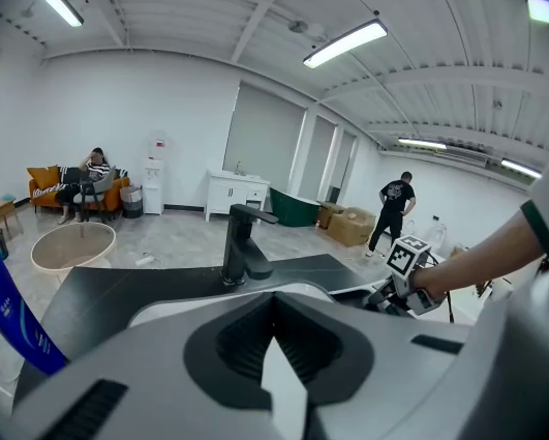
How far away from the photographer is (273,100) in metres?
2.552

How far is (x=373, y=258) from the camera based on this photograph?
2472mm

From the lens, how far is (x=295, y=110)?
2810mm

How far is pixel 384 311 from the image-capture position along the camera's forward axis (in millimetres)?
318

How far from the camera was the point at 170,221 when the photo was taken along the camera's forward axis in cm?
204.9

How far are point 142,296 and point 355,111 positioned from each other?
14.247 ft

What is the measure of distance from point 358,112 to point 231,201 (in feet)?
11.352

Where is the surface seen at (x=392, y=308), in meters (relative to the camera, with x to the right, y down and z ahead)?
(0.295, 0.221, 0.309)

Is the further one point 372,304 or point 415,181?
point 415,181

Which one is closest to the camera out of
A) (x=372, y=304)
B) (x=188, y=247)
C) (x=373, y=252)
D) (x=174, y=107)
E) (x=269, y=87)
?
(x=372, y=304)

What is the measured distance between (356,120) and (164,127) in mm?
4023

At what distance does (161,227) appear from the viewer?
1.832 meters

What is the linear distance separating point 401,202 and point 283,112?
8.807 feet

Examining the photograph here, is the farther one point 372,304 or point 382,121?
point 382,121

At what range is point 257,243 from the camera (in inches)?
82.58

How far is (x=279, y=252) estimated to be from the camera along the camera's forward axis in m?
2.039

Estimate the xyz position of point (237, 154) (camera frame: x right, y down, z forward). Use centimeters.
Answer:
(-67.4, -118.7, 266.7)

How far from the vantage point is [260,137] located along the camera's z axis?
8.946ft

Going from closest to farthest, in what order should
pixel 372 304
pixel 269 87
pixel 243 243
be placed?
1. pixel 243 243
2. pixel 372 304
3. pixel 269 87

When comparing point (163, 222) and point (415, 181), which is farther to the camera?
point (415, 181)

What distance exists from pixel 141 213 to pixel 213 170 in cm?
136.2

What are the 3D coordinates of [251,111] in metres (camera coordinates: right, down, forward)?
(-0.404, -1.967, 2.465)

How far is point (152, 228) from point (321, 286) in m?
2.191
